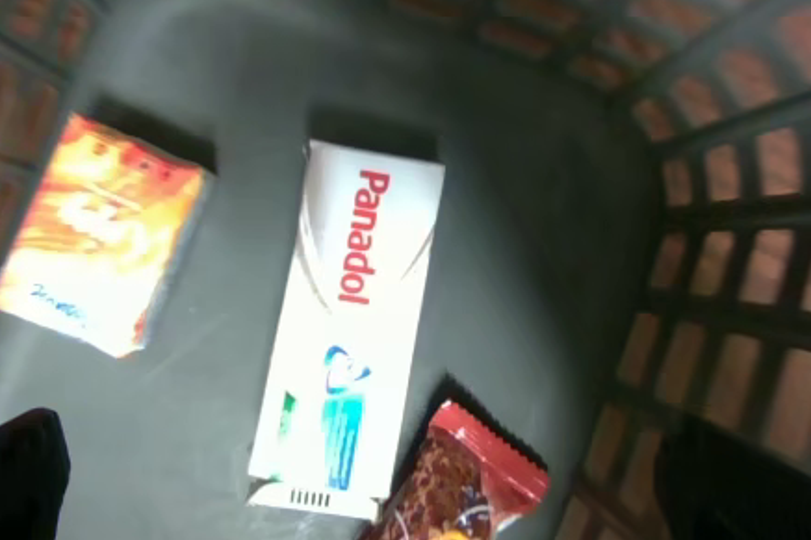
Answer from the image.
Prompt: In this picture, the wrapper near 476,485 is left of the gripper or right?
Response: Right

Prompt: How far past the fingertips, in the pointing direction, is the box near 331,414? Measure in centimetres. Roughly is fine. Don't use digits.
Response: Ten centimetres

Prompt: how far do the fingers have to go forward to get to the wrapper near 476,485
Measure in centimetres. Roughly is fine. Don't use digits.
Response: Nine centimetres

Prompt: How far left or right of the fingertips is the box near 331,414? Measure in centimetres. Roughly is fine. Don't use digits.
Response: One centimetre to the left

